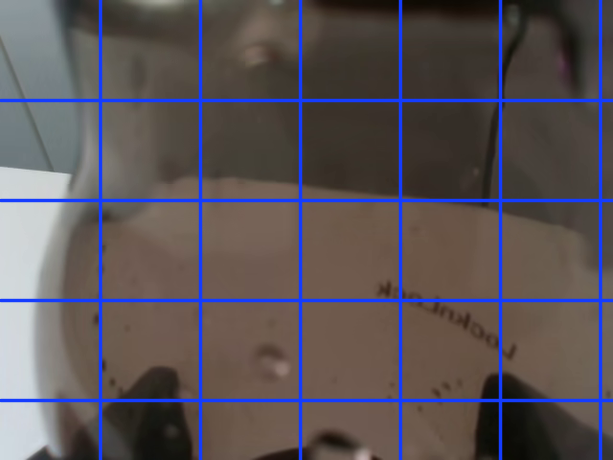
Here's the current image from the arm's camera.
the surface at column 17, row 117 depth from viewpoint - 0.498 metres
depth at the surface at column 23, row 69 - 0.464 metres
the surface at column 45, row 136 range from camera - 0.505 metres
